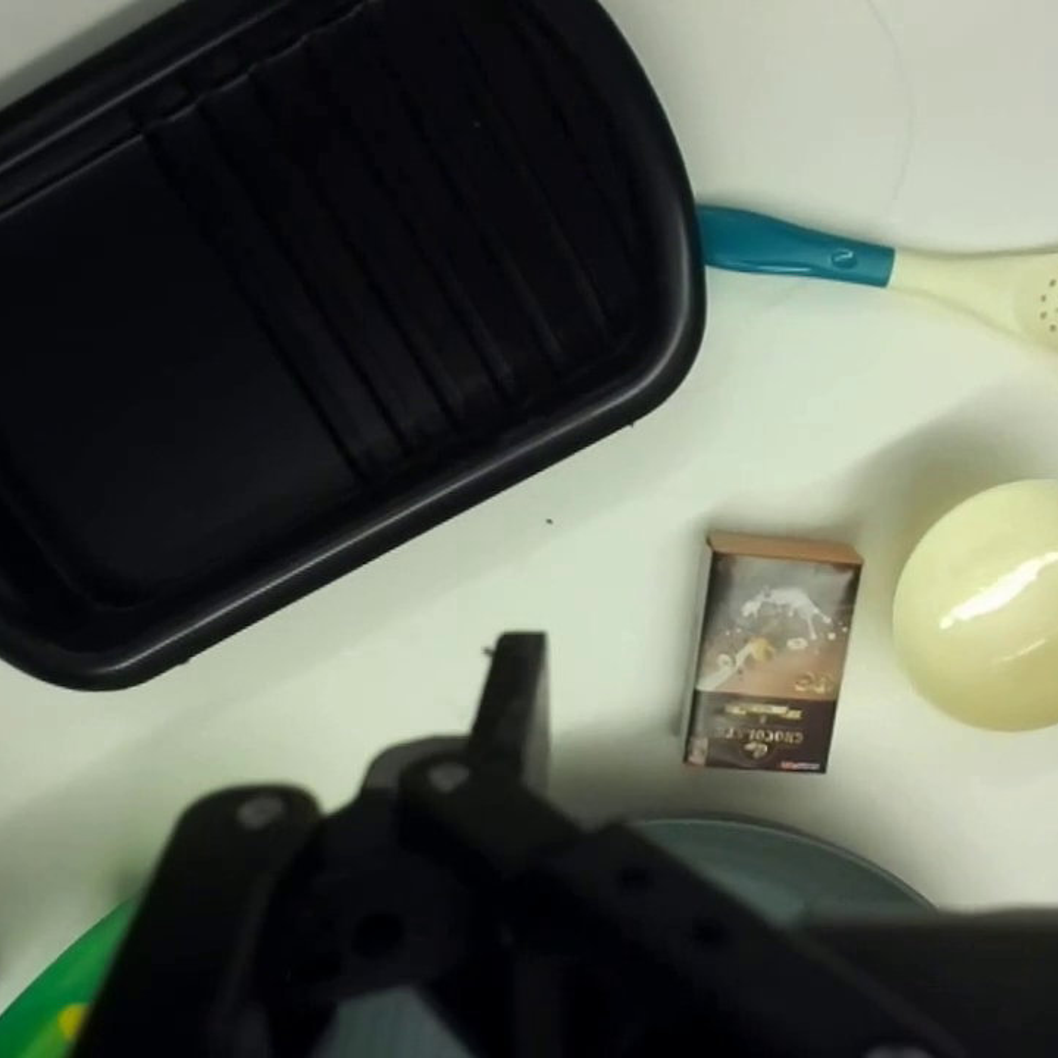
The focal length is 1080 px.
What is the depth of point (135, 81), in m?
0.286
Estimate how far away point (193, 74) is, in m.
0.298
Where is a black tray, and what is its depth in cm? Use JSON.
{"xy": [278, 284], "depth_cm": 32.4}
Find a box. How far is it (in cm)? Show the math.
Pixel: (781, 582)
Edges: (760, 768), (785, 538)
Apparent size = √((785 - 760)² + (768 - 538)²) = 231 px
Physical size ≈ 7.6 cm
Distance = focal length × physical size / apparent size = 1080 × 7.6 / 231 = 35.5 cm
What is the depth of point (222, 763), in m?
0.369
